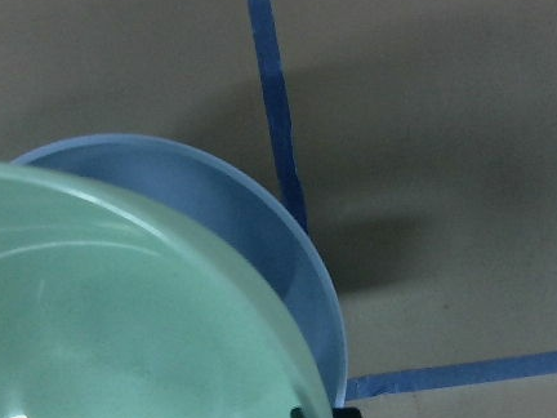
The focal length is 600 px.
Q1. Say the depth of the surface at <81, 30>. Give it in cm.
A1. approximately 26.4 centimeters

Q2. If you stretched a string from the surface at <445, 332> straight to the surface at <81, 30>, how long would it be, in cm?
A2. approximately 20.7 centimeters

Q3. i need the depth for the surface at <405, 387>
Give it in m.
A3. approximately 0.265 meters

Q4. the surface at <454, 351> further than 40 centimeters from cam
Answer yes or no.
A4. no

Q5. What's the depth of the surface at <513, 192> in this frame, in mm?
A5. approximately 255 millimeters

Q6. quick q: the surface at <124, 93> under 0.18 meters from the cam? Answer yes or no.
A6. no

